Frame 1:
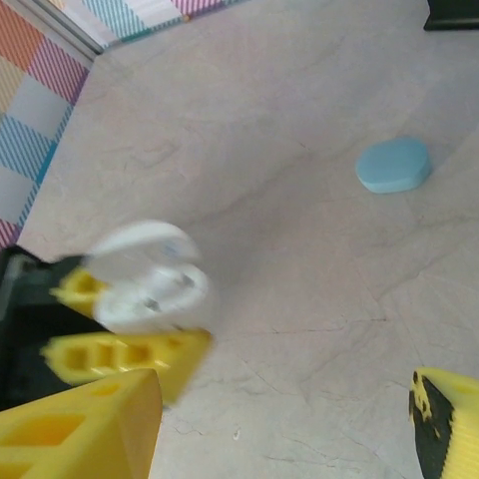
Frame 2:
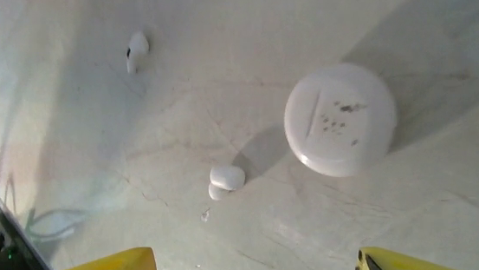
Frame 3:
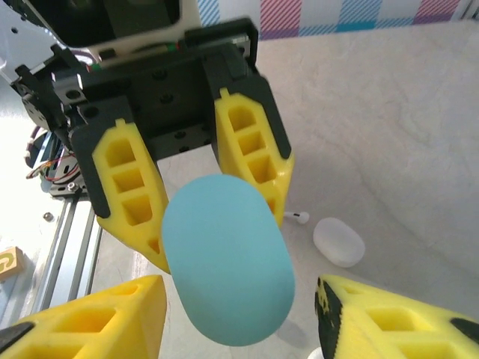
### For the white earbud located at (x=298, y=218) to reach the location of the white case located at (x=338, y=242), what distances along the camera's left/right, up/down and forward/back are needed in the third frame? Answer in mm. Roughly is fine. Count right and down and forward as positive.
+37, +22, -37

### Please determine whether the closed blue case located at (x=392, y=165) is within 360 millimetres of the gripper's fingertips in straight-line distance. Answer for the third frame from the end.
Yes.

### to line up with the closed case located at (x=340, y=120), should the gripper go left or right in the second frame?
right

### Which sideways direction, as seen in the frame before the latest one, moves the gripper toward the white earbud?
left

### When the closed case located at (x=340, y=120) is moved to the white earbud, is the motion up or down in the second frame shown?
down

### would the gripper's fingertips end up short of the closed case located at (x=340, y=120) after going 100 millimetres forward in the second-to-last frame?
No.

